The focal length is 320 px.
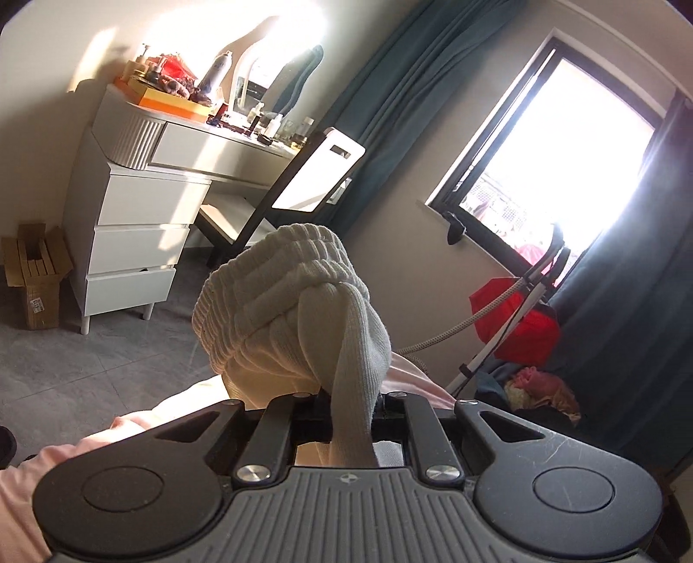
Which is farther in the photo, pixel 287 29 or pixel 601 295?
pixel 601 295

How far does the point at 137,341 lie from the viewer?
0.976m

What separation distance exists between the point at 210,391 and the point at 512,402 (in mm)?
1174

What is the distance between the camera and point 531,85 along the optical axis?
1263 mm

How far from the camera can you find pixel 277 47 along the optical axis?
3.359 ft

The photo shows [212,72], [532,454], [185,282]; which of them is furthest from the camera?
[185,282]

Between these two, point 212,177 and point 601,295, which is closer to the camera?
point 212,177

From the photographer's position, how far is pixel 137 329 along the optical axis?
1.009 metres

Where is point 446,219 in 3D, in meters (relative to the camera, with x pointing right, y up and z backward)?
(0.482, 0.407, -1.530)

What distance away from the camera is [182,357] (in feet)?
3.492

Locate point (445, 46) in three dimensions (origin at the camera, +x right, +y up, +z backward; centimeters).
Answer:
(50.2, 133.7, -124.6)

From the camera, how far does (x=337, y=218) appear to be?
66.71 inches

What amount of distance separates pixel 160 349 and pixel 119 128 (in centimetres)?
76.8

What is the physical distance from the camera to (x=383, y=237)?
5.483 ft

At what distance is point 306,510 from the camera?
4.9 centimetres

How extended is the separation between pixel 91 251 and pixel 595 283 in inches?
74.93

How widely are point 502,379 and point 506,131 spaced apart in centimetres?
127.2

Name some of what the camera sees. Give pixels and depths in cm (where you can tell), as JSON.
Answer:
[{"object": "red bag", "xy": [532, 338], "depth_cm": 110.3}, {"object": "bright window", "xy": [563, 173]}, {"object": "chair", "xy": [303, 182], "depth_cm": 106.4}, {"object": "pink bedding", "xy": [130, 433]}, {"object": "cardboard box", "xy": [35, 277]}, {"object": "white dresser", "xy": [139, 208], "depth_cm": 72.5}]
